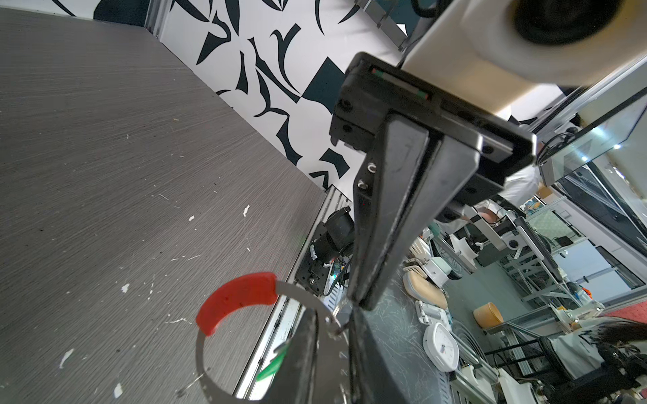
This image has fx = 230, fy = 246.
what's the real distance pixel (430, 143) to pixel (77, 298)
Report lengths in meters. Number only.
0.400

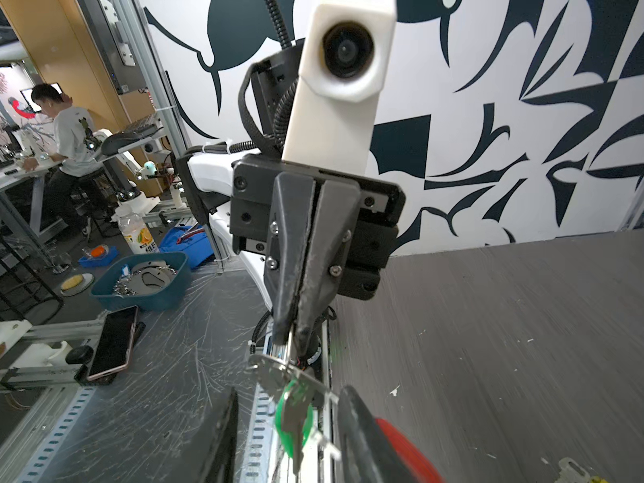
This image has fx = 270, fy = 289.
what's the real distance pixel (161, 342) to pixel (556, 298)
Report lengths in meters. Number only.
0.795

